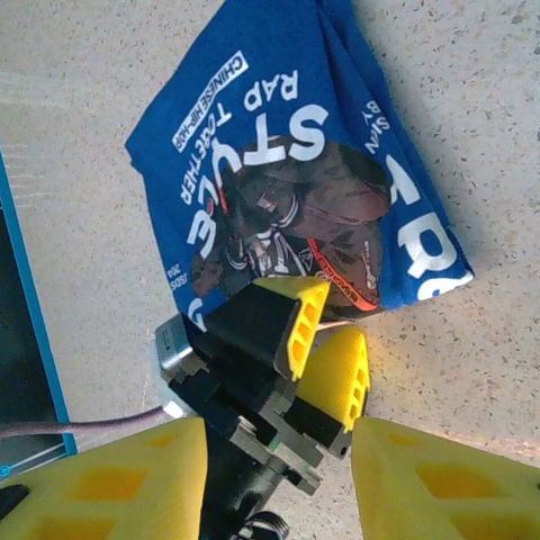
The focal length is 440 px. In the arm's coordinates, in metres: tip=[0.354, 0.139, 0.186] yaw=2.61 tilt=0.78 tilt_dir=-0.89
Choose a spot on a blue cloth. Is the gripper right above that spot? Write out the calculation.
Blue cloth: at (273, 152)
Spot straight below the gripper: (514, 287)
Offset right in the picture ≈ -0.118 m
Offset up in the picture ≈ 0.070 m
Picture right, in the arm's axes = (cos(yaw), sin(yaw)) = (cos(2.61), sin(2.61)) = (-0.862, 0.507)
Picture up, in the arm's axes = (-sin(yaw), cos(yaw)) = (-0.507, -0.862)
Move = offset right * picture right + offset up * picture up = -0.118 * (-0.862, 0.507) + 0.070 * (-0.507, -0.862) = (0.066, -0.120) m
New position = tip + move = (0.354, 0.139) + (0.066, -0.120) = (0.420, 0.019) m
Distance to move = sqrt(0.066^2 + (-0.120)^2) = 0.137 m
Lined up (within 0.02 m)? 0.137 >= 0.02, so no
